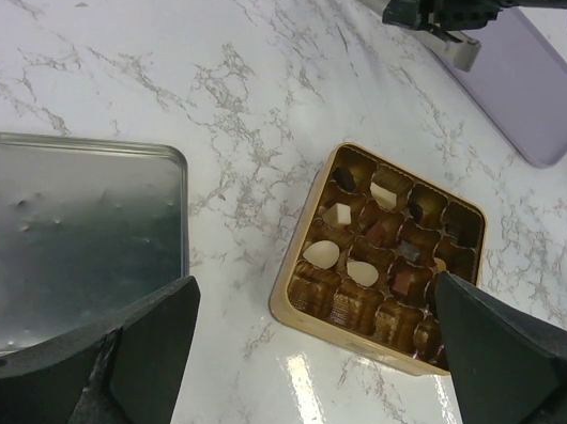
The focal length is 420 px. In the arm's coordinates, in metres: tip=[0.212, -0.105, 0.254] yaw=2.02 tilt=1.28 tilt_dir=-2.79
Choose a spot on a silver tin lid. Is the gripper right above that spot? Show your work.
Silver tin lid: pixel (78, 242)
Spot straight below the gripper: (228, 353)
Gap right in the picture ≈ -0.134 m
Gap up in the picture ≈ 0.087 m
Picture right, in the arm's axes = (cos(yaw), sin(yaw)) = (cos(2.02), sin(2.02)) = (-0.434, 0.901)
Picture up, in the arm's axes = (-sin(yaw), cos(yaw)) = (-0.901, -0.434)
Move = gap right × picture right + gap up × picture up = -0.134 × (-0.434, 0.901) + 0.087 × (-0.901, -0.434) = (-0.020, -0.158) m
Goal = tip + move = (0.212, -0.105) + (-0.020, -0.158) = (0.192, -0.263) m
Length of the move = √((-0.020)² + (-0.158)²) = 0.159 m
Lined up (within 0.02 m)? 0.159 ≥ 0.02, so no
